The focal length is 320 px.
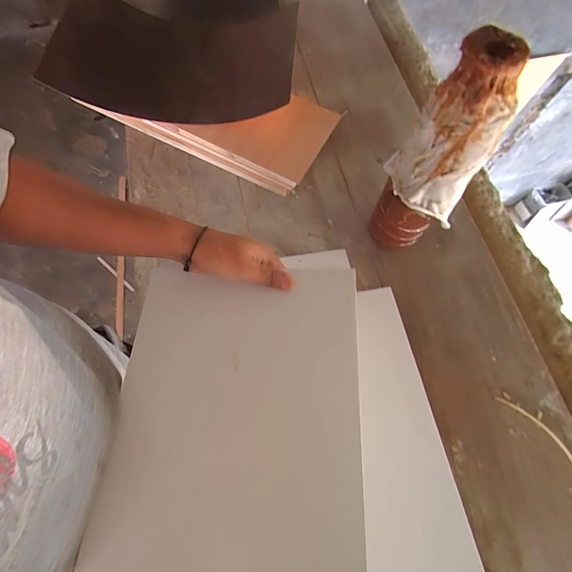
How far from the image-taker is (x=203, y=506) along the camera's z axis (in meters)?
0.320

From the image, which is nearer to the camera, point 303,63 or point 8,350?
point 8,350

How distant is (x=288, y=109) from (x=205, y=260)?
1.151 feet

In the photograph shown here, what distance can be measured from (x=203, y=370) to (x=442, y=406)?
1.144ft

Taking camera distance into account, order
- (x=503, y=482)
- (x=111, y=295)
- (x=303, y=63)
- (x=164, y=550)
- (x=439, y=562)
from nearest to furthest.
(x=164, y=550)
(x=439, y=562)
(x=503, y=482)
(x=303, y=63)
(x=111, y=295)

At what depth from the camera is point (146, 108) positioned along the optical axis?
0.530 m

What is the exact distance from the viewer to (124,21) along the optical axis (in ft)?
1.895

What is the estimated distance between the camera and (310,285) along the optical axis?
362 mm

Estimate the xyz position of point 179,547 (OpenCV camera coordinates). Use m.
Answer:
(-0.100, 0.245, 0.296)

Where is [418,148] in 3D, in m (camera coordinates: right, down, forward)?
(0.143, -0.149, 0.343)

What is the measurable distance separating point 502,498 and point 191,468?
1.341 ft

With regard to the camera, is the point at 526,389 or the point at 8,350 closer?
the point at 8,350

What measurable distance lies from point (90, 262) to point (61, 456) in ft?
4.243

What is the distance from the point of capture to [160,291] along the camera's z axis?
1.208ft

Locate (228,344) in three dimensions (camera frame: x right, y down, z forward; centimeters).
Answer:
(-7.0, 7.1, 38.2)

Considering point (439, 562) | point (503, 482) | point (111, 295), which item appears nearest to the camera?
point (439, 562)

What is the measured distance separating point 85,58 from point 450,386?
77.5cm

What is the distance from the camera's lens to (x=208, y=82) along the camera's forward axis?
0.573 m

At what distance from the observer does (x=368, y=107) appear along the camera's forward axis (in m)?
0.671

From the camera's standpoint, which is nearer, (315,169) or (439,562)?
(439,562)

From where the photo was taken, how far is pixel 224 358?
38.0 cm

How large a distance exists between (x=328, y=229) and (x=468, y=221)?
25.3 cm

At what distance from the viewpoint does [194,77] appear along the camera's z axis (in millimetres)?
577
